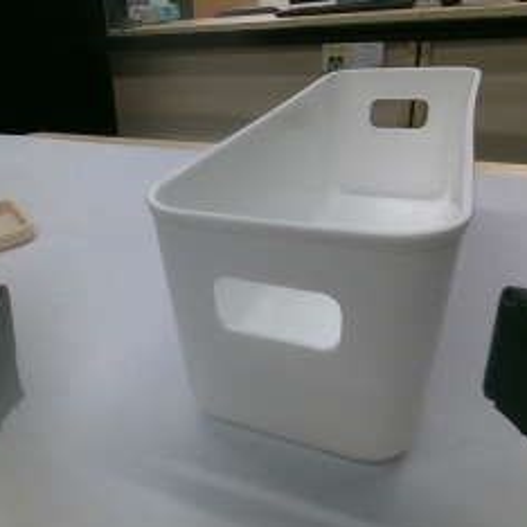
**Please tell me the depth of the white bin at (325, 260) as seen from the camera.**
approximately 133 mm

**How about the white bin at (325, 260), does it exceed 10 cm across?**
no

